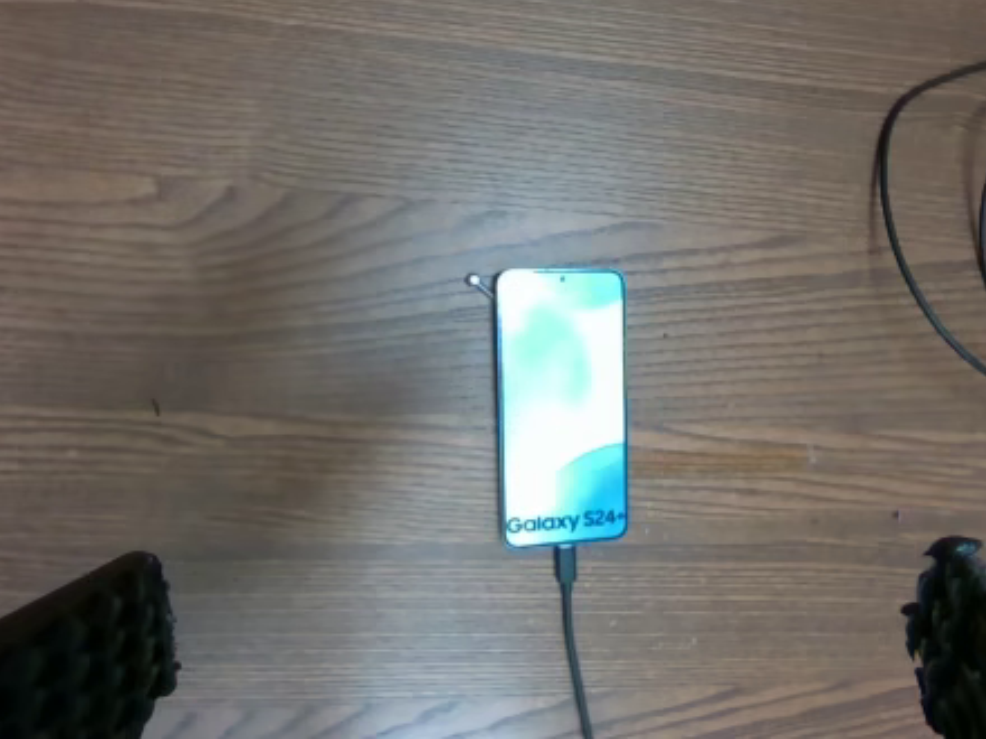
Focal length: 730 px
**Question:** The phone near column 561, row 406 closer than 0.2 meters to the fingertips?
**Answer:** No

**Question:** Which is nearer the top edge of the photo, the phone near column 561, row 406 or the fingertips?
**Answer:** The phone near column 561, row 406

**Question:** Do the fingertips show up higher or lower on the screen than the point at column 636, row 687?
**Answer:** Higher

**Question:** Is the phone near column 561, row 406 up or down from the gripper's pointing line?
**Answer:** Down

